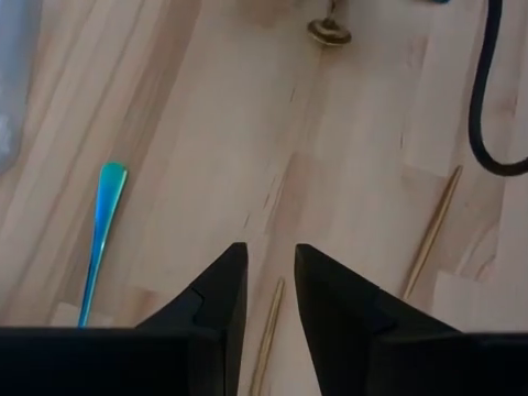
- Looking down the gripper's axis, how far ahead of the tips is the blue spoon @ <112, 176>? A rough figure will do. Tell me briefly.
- 6 in in the pointing direction.
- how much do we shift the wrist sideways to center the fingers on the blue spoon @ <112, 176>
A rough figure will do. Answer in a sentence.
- I'd say 4 in to the left.
